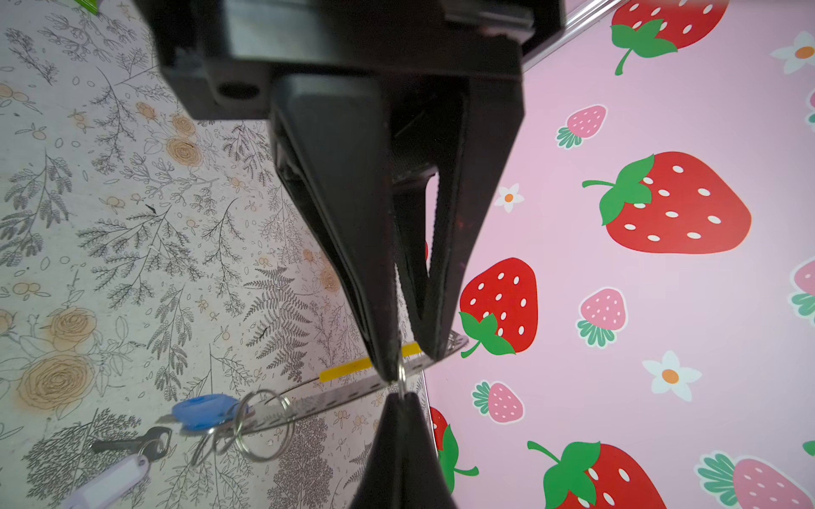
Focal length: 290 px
[INFO] Euclidean distance to the pale tag from fingertips: 29.8 centimeters.
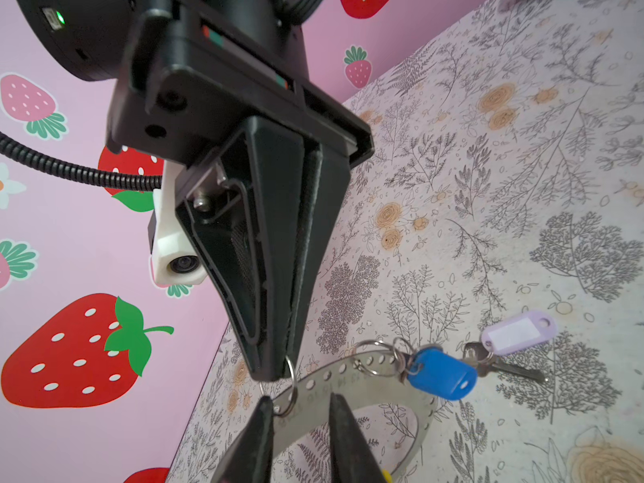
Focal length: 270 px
[INFO] Euclidean distance to the lilac tag from fingertips: 20.3 centimeters.
